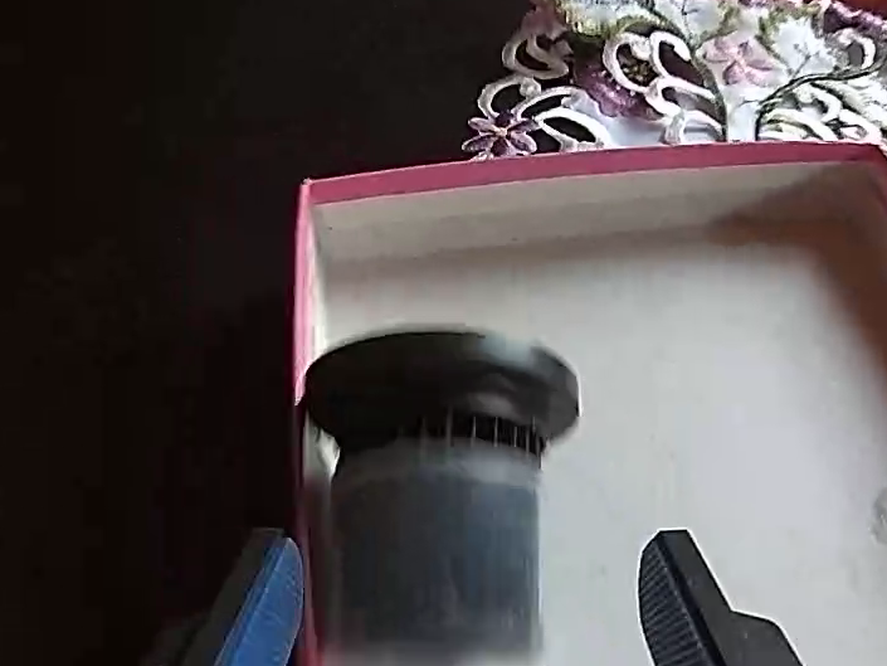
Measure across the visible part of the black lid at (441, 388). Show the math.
Real span: about 5.5 cm
Opposite edges: (304, 394), (577, 383)
Span in the image = sqrt((577 - 304)^2 + (394 - 383)^2) = 273 px
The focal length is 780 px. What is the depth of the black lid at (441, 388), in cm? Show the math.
Distance from the camera = focal length * real span / span in the image = 780 * 5.5 / 273 = 15.7 cm
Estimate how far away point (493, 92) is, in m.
0.292
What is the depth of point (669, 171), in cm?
22.3
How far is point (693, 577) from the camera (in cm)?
9.8
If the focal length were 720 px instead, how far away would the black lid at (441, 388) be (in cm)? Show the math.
Distance from the camera = focal length * real span / span in the image = 720 * 5.5 / 273 = 14.5 cm
